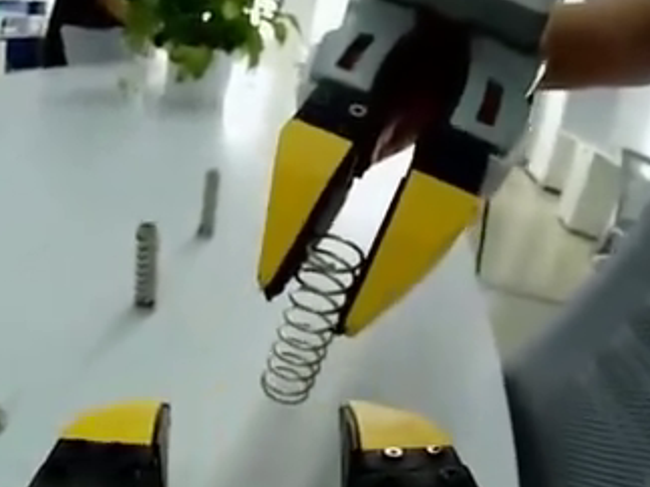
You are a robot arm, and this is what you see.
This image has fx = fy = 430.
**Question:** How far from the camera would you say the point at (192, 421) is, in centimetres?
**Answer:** around 19.0 centimetres

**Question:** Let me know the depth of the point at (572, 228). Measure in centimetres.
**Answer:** around 335.6 centimetres

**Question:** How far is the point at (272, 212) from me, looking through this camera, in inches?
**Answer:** around 4.4 inches

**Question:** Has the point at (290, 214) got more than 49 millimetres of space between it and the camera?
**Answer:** yes

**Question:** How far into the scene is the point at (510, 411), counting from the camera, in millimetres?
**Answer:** around 260 millimetres

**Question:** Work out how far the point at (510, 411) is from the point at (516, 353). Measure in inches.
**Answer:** around 1.8 inches

